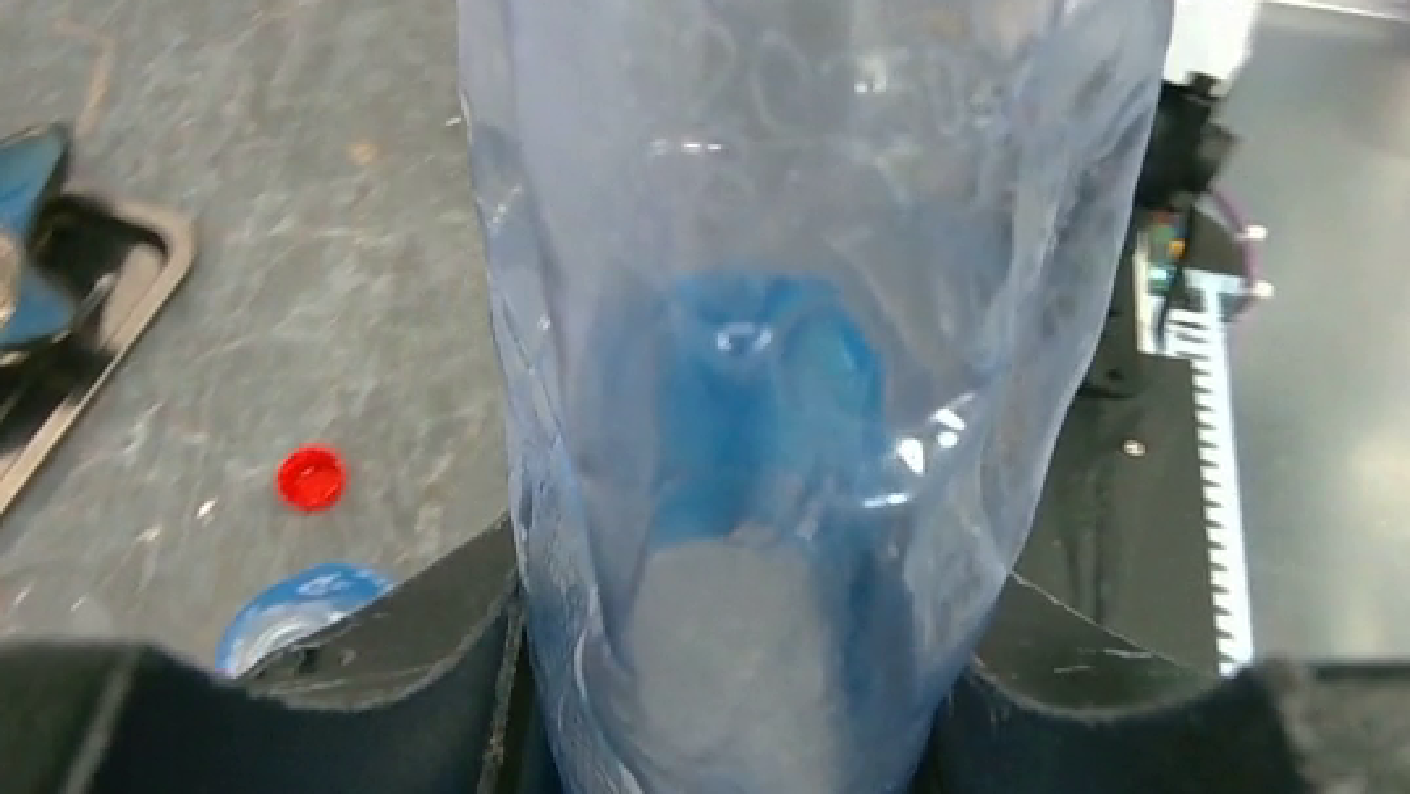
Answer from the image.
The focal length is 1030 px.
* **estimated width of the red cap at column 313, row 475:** 3.2 cm
